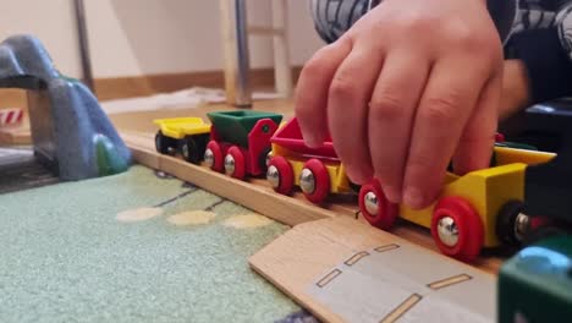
Jaw opening for the yellow train car seen at (467, 206)? Roughly is fine.
Answer: 1 inch.
Give me the range from the camera to the yellow train car seen at (467, 206).
(a) 12 inches (b) 20 inches (c) 8 inches
Answer: a
